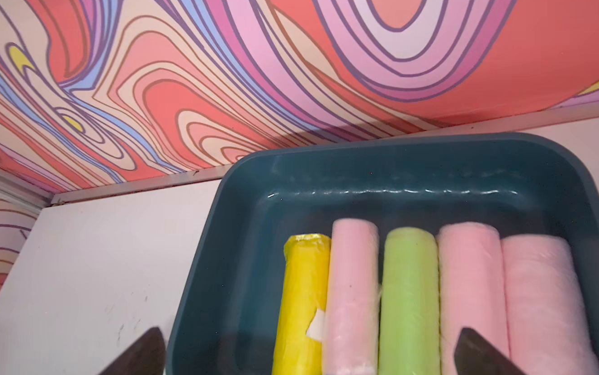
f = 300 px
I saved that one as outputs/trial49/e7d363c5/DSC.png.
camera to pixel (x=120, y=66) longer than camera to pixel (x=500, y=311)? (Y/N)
Y
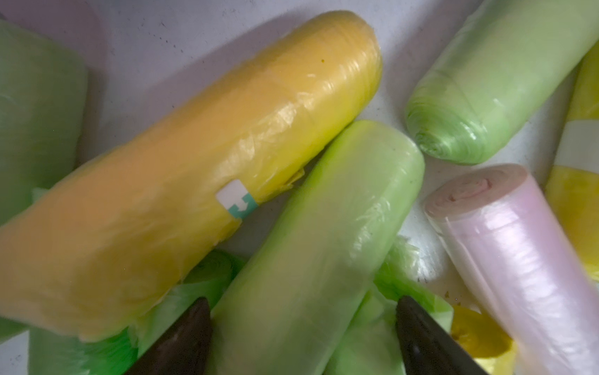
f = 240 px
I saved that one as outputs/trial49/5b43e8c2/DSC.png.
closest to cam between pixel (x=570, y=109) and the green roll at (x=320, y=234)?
green roll at (x=320, y=234)
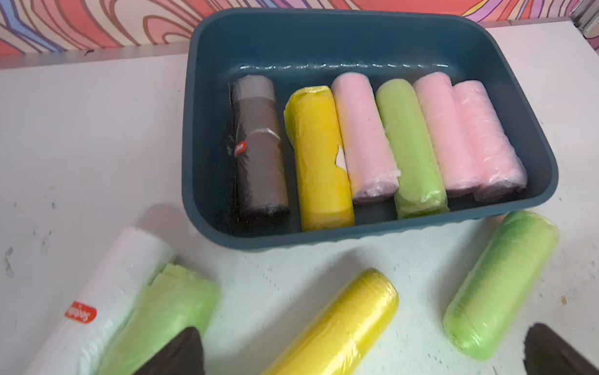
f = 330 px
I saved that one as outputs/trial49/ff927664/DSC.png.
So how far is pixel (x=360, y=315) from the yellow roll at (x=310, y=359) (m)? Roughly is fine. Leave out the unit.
0.05
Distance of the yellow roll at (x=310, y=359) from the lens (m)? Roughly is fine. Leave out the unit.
0.25
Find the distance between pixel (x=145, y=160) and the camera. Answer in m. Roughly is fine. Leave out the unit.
0.36
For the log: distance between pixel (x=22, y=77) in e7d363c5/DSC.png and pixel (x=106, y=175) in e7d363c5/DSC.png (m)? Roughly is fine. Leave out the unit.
0.21
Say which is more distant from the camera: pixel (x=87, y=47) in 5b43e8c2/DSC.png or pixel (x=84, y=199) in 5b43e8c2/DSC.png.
pixel (x=87, y=47) in 5b43e8c2/DSC.png
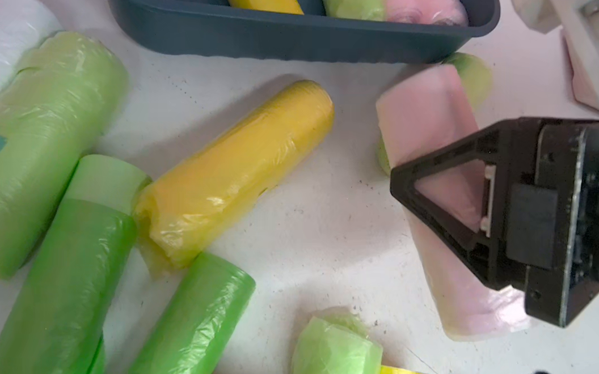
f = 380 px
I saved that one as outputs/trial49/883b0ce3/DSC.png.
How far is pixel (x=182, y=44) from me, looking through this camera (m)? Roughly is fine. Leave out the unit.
0.29
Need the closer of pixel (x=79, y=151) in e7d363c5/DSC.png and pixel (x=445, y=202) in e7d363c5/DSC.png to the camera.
pixel (x=445, y=202) in e7d363c5/DSC.png
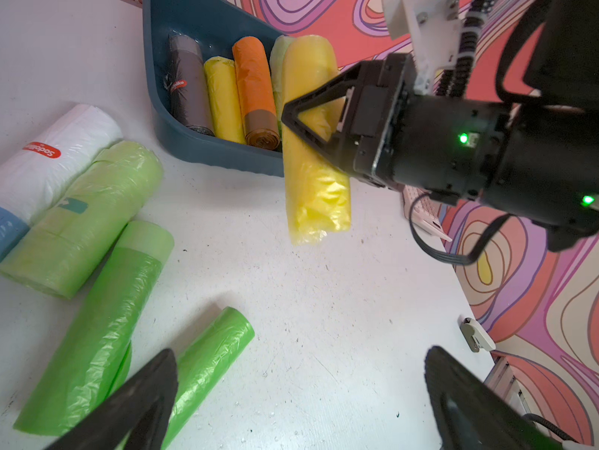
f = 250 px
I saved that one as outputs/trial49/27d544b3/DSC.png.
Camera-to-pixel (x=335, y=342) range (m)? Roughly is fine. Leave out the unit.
0.35
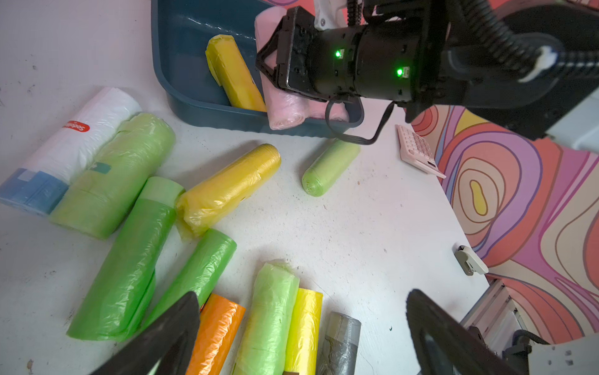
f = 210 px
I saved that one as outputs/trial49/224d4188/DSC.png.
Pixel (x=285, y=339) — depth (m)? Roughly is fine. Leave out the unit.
0.24
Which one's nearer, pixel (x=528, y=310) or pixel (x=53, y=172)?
pixel (x=53, y=172)
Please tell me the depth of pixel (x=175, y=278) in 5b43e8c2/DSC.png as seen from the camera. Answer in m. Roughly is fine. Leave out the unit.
0.09
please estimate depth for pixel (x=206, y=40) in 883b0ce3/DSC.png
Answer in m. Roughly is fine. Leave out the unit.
0.28
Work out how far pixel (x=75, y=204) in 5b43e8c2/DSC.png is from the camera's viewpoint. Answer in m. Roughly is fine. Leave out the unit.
0.08
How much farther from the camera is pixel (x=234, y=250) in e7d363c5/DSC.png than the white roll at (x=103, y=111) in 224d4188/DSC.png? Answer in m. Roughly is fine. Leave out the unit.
0.15
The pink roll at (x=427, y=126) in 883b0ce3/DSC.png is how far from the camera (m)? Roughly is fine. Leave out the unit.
0.20
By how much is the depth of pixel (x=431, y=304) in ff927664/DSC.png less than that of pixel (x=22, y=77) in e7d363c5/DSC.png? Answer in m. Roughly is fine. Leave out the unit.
0.10
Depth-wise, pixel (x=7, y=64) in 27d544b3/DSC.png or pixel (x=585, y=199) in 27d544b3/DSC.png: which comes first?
pixel (x=585, y=199) in 27d544b3/DSC.png
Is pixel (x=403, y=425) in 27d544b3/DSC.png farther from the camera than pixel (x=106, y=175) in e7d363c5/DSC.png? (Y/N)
N
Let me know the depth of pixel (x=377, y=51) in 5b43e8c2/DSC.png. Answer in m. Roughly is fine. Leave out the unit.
0.10
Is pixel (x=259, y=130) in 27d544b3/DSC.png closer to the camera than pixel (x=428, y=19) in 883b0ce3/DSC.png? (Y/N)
Y
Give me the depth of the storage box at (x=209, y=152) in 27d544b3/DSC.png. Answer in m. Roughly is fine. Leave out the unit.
0.29
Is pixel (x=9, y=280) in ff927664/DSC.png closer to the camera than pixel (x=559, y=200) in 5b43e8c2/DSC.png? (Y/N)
N
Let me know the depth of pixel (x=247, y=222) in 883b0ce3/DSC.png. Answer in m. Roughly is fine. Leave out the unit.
0.28
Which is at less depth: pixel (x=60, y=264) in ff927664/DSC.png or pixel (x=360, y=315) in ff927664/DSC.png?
pixel (x=360, y=315) in ff927664/DSC.png
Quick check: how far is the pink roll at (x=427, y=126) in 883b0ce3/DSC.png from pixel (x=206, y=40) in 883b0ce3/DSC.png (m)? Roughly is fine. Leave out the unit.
0.17
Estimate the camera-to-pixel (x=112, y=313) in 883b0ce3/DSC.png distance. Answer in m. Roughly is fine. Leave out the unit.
0.24
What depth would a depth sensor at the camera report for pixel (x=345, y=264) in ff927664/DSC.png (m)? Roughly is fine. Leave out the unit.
0.32
